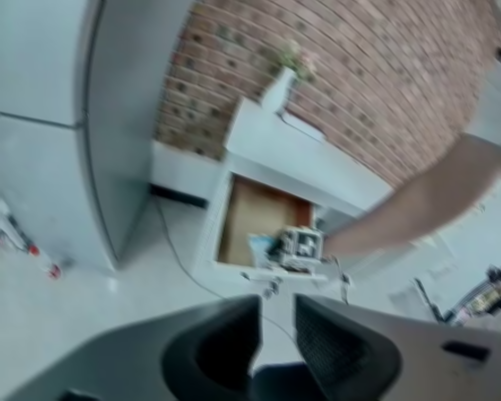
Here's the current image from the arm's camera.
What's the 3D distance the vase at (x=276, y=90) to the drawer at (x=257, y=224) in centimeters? 60.8
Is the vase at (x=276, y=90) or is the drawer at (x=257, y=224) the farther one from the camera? vase
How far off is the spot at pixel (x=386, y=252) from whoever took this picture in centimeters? 98.6
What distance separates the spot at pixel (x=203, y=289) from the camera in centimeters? 84.8
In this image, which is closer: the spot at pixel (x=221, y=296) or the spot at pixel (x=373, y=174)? spot at pixel (x=221, y=296)
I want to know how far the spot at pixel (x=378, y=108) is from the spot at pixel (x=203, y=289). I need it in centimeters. 148.8
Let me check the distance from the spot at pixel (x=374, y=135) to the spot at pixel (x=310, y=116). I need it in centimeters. 50.1
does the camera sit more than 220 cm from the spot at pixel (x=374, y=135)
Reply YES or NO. NO
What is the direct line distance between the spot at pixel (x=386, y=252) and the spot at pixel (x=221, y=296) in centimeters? 118.8
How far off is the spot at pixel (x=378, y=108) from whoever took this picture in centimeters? 82.6
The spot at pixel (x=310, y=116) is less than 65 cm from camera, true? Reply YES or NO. NO
